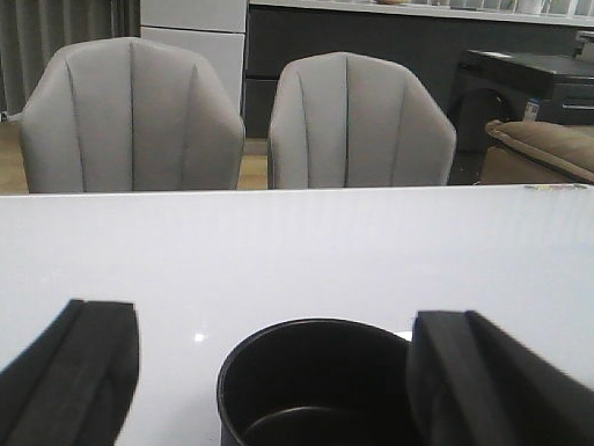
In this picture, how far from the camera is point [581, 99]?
1890 mm

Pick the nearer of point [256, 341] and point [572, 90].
point [256, 341]

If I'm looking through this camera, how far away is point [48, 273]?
656 mm

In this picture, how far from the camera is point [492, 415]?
87 mm

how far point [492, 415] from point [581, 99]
2059 mm

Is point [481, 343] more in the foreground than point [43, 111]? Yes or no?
yes

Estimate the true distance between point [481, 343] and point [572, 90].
2021 mm

